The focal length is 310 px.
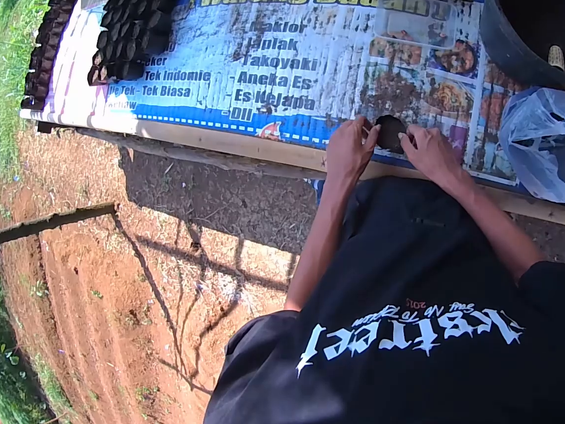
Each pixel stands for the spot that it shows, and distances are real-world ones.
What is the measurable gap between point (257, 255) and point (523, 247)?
134.3cm

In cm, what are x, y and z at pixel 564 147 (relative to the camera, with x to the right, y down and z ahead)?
(53.0, -12.1, 38.4)

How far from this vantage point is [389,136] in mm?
537

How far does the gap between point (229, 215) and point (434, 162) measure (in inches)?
50.01

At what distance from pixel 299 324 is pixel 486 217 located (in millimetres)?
312

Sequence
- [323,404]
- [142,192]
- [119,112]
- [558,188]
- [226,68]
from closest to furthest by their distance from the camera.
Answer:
[323,404] → [558,188] → [226,68] → [119,112] → [142,192]

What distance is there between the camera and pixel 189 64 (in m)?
0.720

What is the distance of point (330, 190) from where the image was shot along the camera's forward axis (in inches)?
19.44

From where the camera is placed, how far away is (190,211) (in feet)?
5.508

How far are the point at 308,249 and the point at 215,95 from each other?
470 mm

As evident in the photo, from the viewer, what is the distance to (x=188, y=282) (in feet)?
6.003

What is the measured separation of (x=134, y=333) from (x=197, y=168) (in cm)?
141.2

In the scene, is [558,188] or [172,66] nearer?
[558,188]

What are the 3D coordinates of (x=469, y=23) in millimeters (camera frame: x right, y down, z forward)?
(384, -415, 472)

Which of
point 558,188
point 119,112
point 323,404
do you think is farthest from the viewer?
point 119,112

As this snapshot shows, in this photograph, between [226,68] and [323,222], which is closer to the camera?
[323,222]

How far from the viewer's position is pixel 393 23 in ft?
1.732

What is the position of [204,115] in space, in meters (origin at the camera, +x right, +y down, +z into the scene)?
(-0.206, -0.238, 0.733)

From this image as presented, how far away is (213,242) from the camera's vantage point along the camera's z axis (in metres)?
1.657

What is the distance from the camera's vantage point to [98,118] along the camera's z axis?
876mm

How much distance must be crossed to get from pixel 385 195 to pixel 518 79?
401 millimetres

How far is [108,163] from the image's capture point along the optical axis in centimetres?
185.1
